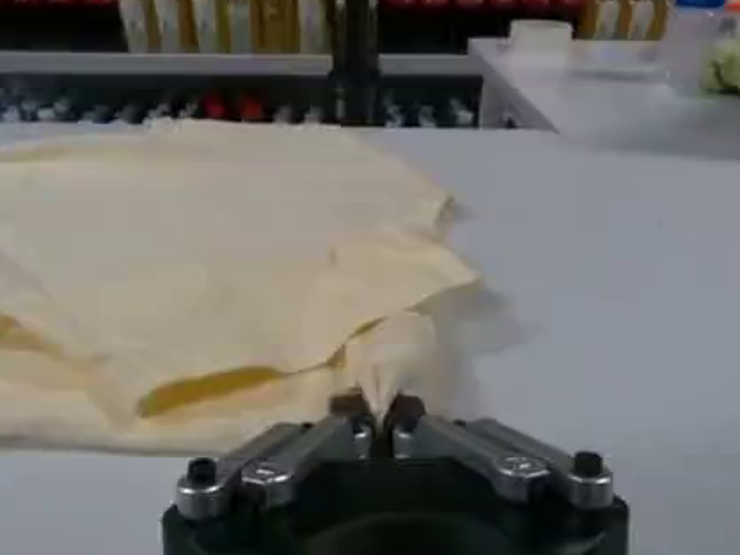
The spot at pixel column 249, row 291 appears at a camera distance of 29 centimetres.
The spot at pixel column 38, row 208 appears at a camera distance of 39 centimetres.
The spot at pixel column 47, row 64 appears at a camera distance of 119 centimetres.
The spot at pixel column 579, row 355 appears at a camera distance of 27 centimetres.
